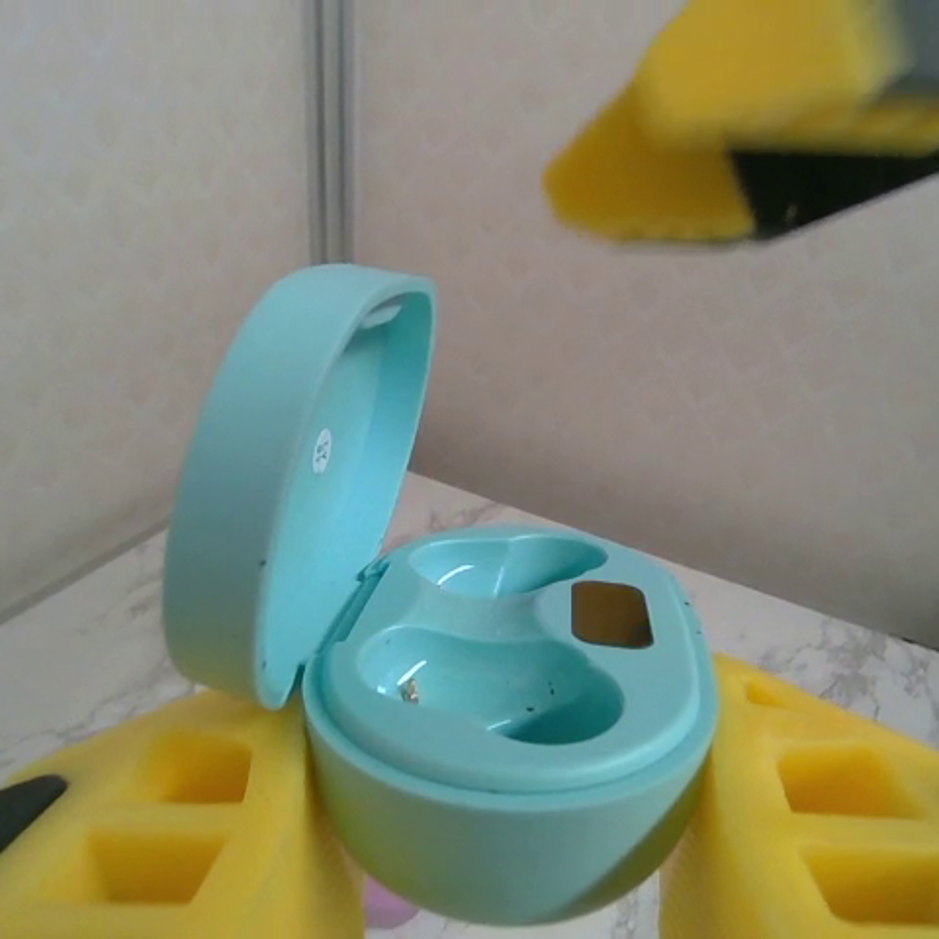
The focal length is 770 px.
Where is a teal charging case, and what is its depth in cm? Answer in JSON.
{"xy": [501, 689], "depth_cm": 7.5}
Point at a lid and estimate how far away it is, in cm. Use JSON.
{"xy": [298, 458], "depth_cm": 5.5}
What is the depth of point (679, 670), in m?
0.071
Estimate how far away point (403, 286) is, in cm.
7.1
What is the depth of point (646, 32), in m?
0.618
